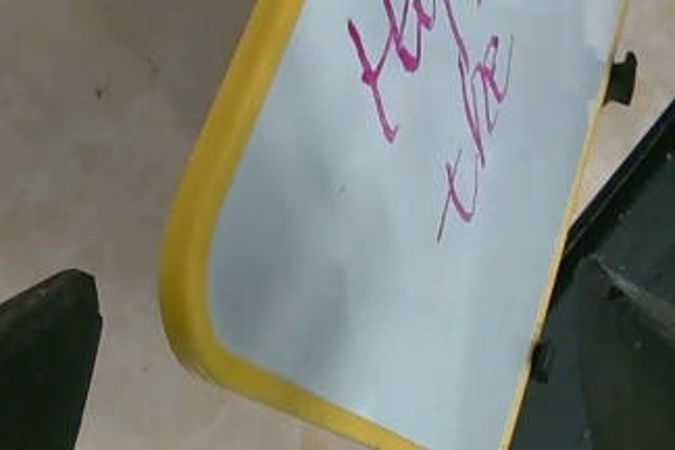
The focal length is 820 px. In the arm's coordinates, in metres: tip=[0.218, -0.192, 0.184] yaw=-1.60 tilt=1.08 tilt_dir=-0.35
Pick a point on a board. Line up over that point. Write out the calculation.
Board: pixel (367, 226)
Going straight down, the gripper lands at: (315, 289)
Offset right in the picture ≈ 0.021 m
Offset up in the picture ≈ 0.014 m
Picture right, in the arm's axes = (cos(yaw), sin(yaw)) = (cos(-1.60), sin(-1.60)) = (-0.029, -1.000)
Picture up, in the arm's axes = (-sin(yaw), cos(yaw)) = (1.000, -0.029)
Move = offset right · picture right + offset up · picture up = 0.021 · (-0.029, -1.000) + 0.014 · (1.000, -0.029) = (0.013, -0.021) m
New position = tip + move = (0.218, -0.192) + (0.013, -0.021) = (0.231, -0.213) m
Length of the move = √(0.013² + (-0.021)²) = 0.025 m
Already lined up (within 0.02 m)? 0.025 ≥ 0.02, so no
